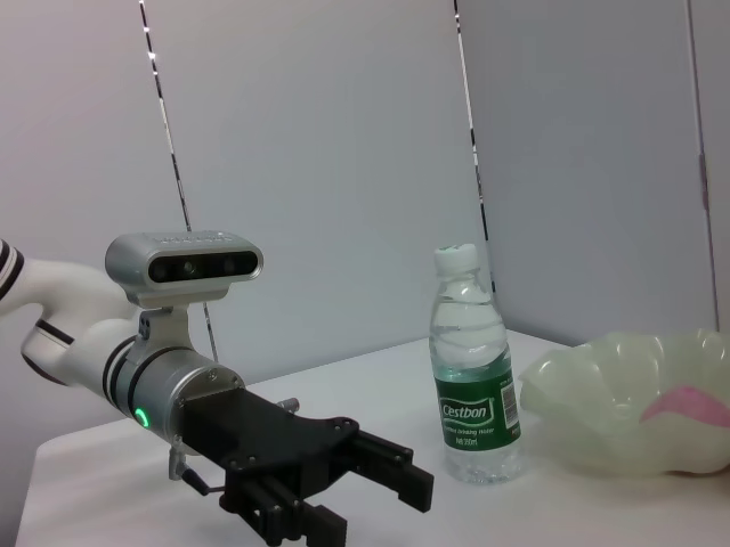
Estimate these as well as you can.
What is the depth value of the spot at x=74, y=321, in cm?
The camera is 52.7 cm from the spot at x=74, y=321.

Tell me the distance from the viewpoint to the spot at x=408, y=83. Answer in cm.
About 94.1 cm from the camera.

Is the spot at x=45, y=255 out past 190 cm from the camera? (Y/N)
N

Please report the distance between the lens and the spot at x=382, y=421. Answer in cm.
Depth: 68.4 cm.

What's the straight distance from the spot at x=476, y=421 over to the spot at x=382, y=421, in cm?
approx 19.2 cm

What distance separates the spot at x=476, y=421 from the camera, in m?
Estimated at 0.508 m.

